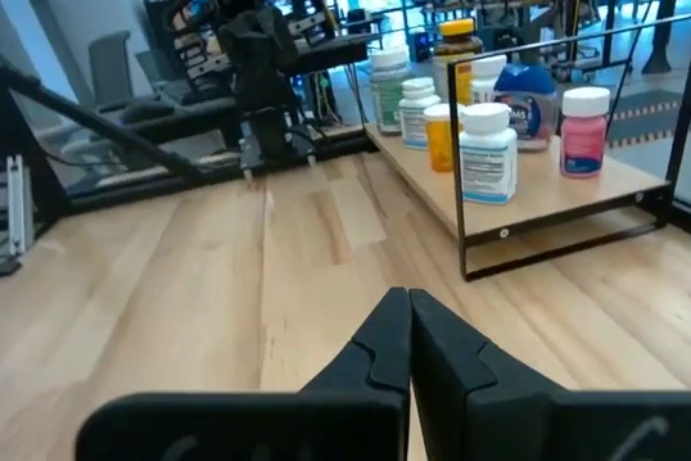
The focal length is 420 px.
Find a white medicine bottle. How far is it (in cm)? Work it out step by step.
Position in the image: (487, 139)
Endpoints: (488, 103), (488, 203)
Apparent size = 203 - 103 = 100 px
Physical size ~ 8.9 cm
Distance = focal length * physical size / apparent size = 420 * 8.9 / 100 = 37.4 cm
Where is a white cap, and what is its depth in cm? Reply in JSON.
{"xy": [585, 100], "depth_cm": 36.9}
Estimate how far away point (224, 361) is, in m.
0.326
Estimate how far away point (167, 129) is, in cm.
98.4
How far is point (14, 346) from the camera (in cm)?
38.7
